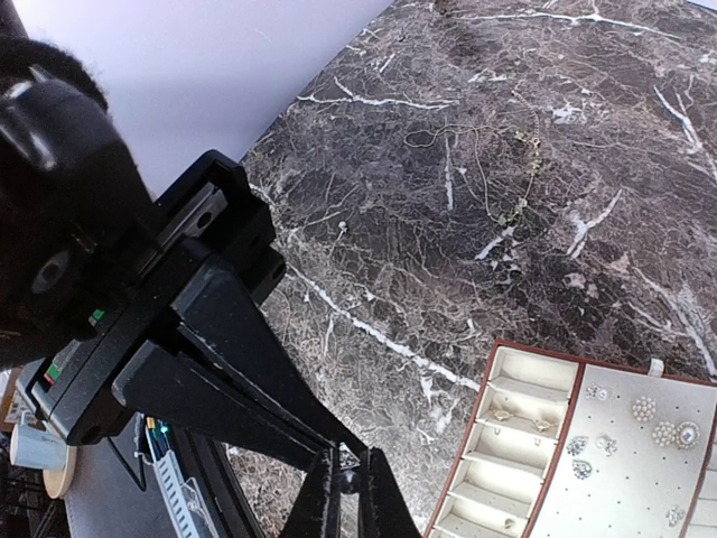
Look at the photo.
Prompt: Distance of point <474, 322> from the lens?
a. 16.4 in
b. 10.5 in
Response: b.

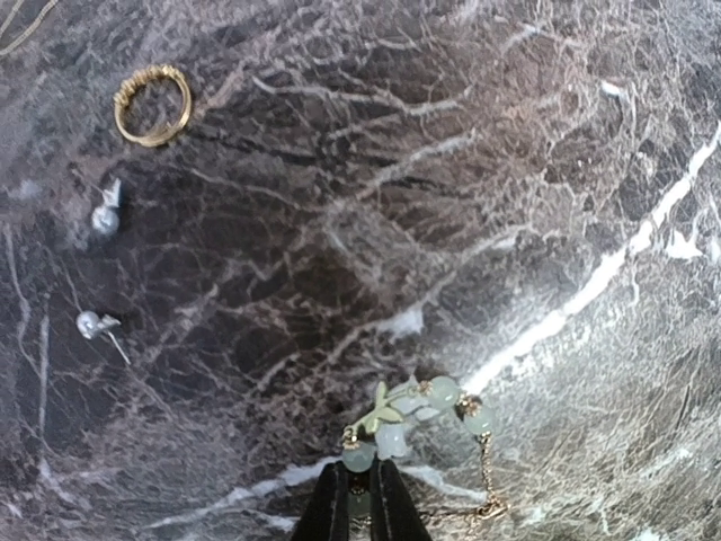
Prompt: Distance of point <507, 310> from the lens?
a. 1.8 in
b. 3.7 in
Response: b.

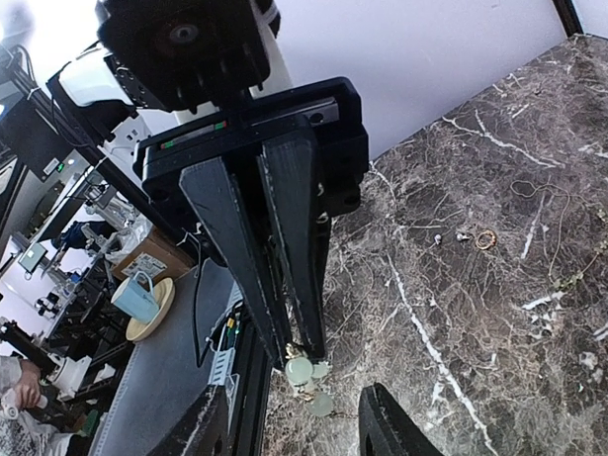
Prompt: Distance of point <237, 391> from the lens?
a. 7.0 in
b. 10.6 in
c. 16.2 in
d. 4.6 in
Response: c.

